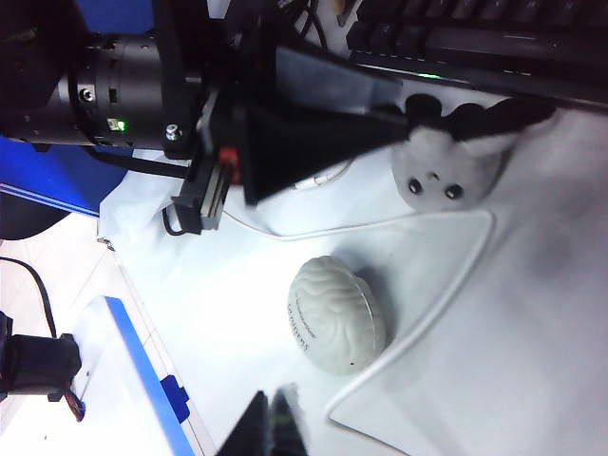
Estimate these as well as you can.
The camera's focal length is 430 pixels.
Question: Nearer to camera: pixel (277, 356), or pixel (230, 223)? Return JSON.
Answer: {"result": "pixel (277, 356)"}

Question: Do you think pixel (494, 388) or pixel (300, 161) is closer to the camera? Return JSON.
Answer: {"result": "pixel (300, 161)"}

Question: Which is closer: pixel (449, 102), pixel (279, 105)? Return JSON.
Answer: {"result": "pixel (279, 105)"}

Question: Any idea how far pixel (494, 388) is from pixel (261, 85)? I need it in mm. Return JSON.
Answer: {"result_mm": 189}

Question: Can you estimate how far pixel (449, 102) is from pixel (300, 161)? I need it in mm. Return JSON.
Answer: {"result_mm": 146}

